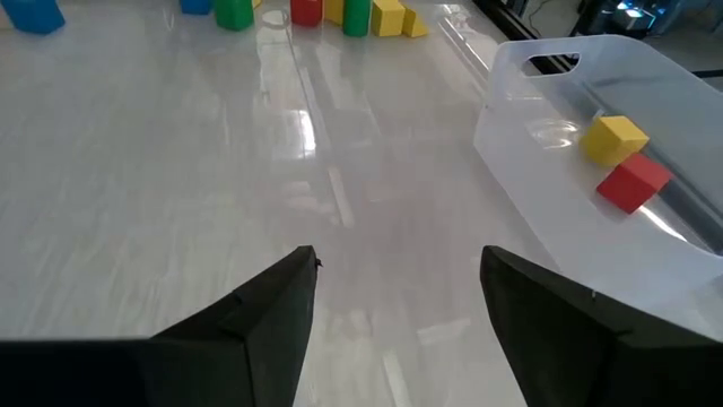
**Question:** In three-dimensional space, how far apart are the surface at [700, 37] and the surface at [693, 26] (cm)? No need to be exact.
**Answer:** 18 cm

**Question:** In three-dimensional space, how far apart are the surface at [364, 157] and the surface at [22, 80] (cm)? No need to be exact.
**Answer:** 32 cm

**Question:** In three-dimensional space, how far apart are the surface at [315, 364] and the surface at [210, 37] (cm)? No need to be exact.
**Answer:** 37 cm

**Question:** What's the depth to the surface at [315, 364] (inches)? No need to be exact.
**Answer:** 8 in

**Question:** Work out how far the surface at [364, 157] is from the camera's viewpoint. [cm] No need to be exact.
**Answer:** 30 cm

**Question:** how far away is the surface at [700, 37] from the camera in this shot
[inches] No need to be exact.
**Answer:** 104 in

